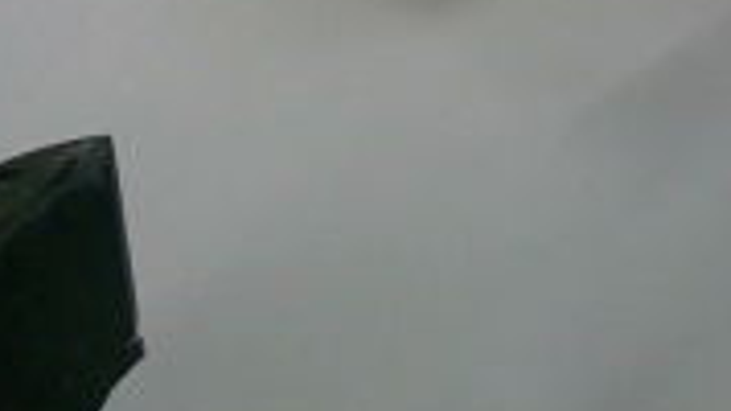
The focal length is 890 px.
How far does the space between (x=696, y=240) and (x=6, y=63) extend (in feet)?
0.664

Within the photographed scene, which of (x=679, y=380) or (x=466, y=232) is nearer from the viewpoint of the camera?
(x=679, y=380)

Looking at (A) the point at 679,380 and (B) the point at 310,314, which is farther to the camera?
(B) the point at 310,314

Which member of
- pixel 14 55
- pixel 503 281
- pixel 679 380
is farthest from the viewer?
pixel 14 55

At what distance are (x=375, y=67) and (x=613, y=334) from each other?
0.105 metres

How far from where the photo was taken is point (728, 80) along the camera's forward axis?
0.238m

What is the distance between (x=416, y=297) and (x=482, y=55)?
8.2 centimetres

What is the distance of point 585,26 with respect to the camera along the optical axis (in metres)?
0.258

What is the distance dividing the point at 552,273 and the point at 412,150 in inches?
2.05

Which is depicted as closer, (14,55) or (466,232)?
(466,232)

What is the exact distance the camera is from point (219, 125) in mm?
250

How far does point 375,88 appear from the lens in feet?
0.826

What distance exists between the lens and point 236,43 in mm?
271

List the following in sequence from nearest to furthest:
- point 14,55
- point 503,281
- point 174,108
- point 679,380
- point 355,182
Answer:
point 679,380 < point 503,281 < point 355,182 < point 174,108 < point 14,55

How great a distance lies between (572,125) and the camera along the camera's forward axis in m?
0.234

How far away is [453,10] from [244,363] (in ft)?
0.410

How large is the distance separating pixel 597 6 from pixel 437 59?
2.12 inches

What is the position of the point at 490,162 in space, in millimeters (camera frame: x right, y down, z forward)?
(33, -11, 231)

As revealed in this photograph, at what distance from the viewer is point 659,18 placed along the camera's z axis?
0.842 feet

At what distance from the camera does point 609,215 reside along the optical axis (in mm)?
216

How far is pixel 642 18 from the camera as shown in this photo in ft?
0.845

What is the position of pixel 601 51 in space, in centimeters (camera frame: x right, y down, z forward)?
(6.9, -4.5, 25.1)

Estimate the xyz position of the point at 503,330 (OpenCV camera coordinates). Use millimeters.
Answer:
(31, 28, 201)
